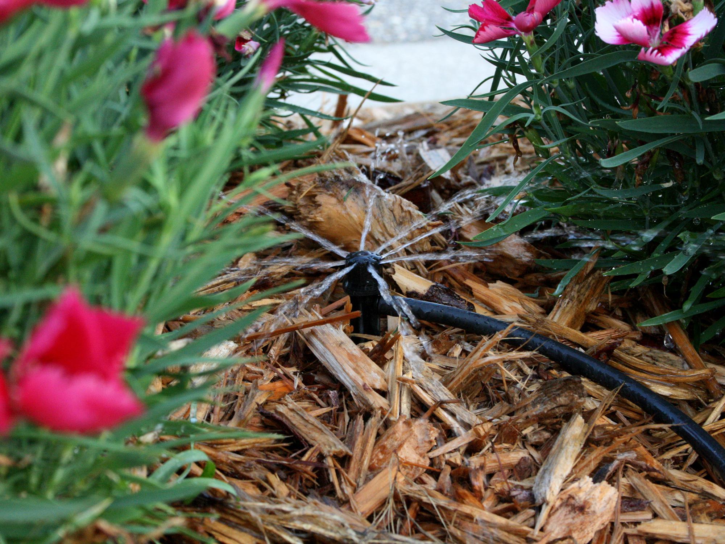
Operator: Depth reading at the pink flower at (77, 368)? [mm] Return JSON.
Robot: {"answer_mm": 266}
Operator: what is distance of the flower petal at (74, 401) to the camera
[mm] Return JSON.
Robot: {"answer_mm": 261}
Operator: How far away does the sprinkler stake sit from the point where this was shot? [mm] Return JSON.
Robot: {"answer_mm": 487}
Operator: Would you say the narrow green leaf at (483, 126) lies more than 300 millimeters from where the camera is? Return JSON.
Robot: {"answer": true}
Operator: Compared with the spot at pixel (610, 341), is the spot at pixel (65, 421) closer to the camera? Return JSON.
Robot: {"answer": true}
